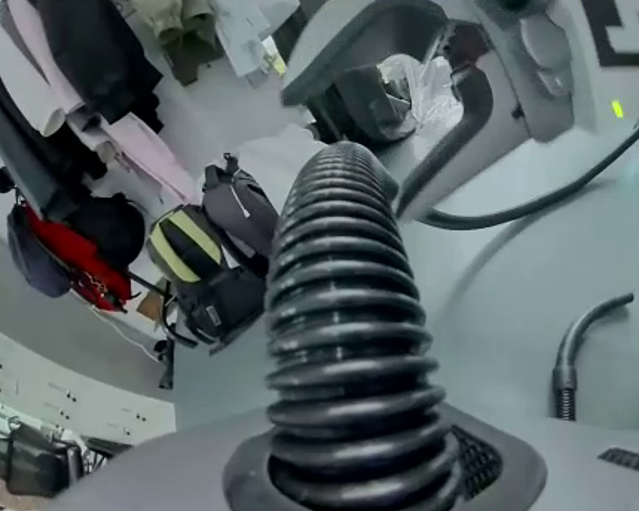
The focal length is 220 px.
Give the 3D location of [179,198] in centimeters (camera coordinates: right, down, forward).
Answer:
(-47.9, -19.7, 74.4)

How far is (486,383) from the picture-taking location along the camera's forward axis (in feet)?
1.058

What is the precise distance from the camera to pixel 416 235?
0.652 metres

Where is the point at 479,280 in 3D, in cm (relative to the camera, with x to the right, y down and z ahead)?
(39.0, 5.4, 46.0)

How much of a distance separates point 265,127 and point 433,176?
3.615 feet

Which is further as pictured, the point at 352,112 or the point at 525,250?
the point at 352,112

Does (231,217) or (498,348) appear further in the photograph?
(231,217)

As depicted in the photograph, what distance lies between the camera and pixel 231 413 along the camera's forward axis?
0.617m

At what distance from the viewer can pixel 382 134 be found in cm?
96.6

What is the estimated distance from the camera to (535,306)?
342mm

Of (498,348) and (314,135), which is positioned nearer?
(498,348)

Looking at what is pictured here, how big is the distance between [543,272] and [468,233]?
23.3 cm

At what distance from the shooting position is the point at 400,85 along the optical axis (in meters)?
1.158

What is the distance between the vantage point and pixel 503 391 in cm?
29.4

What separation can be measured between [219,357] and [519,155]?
1390mm

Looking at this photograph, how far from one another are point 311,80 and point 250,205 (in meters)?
0.452

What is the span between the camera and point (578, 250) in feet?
1.095

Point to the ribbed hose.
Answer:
(341, 306)
